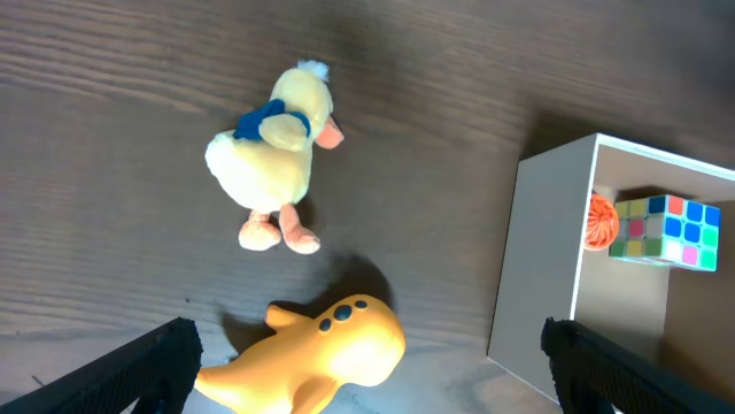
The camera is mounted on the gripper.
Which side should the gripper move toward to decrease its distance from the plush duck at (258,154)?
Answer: Left.
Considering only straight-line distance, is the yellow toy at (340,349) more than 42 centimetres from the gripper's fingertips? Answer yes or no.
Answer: No.
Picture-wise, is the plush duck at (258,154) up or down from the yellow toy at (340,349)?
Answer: Up.
